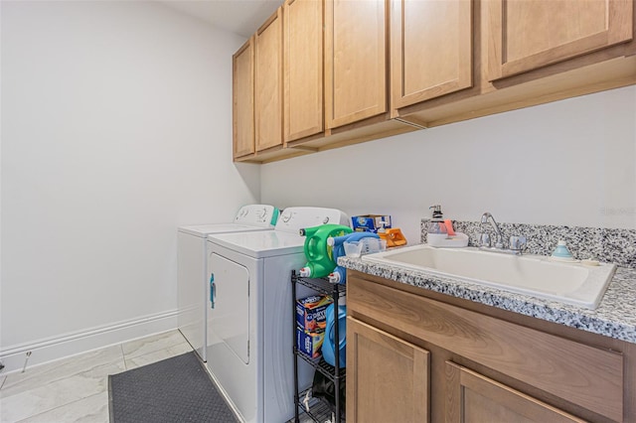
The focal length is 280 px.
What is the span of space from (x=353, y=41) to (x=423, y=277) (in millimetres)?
1255

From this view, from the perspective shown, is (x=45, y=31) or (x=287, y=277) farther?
(x=45, y=31)

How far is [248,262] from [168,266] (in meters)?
1.44

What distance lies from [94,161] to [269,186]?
140 cm

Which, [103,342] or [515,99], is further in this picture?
[103,342]

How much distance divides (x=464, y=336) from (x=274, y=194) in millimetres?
2256

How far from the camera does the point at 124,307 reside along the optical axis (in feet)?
7.39

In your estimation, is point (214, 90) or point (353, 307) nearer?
point (353, 307)

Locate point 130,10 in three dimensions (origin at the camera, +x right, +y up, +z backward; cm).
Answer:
(-147, 158, -222)

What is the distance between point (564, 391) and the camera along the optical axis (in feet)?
1.94

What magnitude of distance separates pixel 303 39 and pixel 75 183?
1899mm

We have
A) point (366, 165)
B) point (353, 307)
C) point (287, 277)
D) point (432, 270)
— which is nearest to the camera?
point (432, 270)

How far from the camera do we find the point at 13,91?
183cm

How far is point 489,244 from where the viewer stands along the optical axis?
1257 millimetres

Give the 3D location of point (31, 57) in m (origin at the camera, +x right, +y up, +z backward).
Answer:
(-1.91, 1.03, -1.88)

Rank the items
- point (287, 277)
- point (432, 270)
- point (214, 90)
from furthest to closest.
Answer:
point (214, 90) → point (287, 277) → point (432, 270)

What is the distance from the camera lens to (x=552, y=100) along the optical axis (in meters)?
1.12

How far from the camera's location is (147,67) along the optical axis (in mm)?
2316

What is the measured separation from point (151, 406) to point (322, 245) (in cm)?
130

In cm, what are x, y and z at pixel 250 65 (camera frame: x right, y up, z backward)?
(-57, 124, -239)

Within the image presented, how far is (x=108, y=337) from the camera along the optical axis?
7.13ft

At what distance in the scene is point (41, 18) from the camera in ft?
6.23

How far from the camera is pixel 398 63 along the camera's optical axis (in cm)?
127
